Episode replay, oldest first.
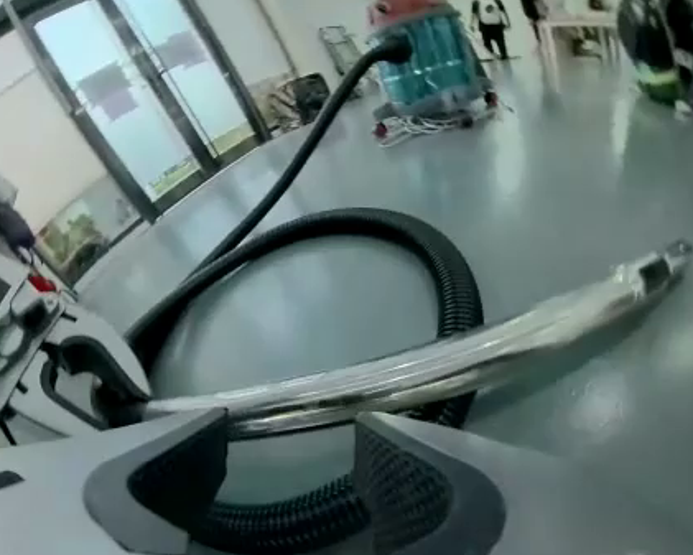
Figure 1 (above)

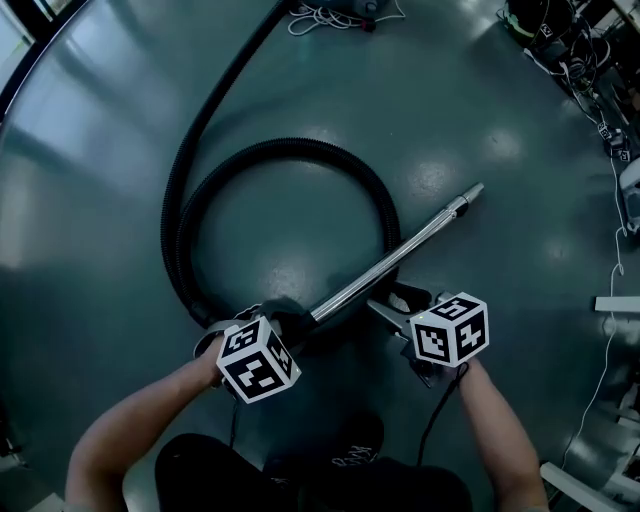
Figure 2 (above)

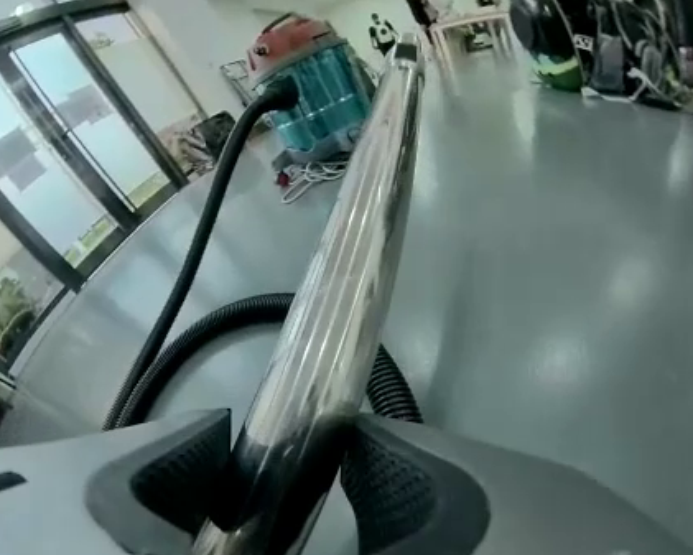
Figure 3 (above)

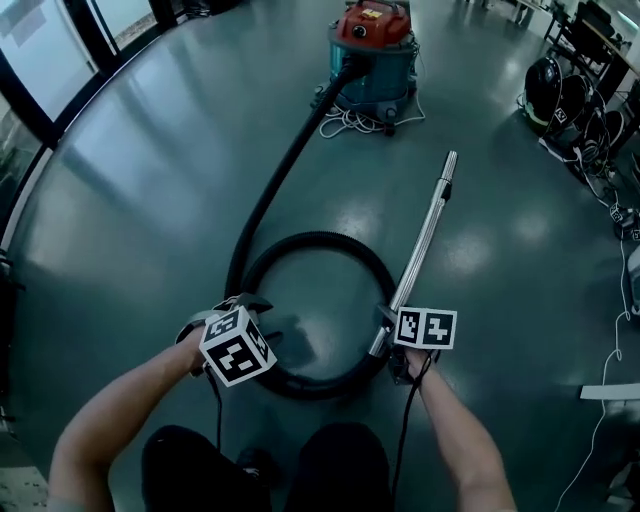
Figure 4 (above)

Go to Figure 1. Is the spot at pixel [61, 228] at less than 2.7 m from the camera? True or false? True.
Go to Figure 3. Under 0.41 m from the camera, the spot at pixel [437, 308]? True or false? True.
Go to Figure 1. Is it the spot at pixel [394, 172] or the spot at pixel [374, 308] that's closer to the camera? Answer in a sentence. It looks like the spot at pixel [374, 308] is nearer.
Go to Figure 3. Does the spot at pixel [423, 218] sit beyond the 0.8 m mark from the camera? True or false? False.
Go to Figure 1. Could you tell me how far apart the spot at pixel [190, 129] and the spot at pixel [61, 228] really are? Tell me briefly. Roughly 1.56 m.
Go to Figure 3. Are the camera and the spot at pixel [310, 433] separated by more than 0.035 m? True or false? True.
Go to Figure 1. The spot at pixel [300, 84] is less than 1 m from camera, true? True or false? False.
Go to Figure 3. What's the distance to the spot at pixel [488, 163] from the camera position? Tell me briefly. 0.49 m from the camera.
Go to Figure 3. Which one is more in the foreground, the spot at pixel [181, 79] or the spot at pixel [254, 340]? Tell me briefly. The spot at pixel [254, 340], by the look of it.
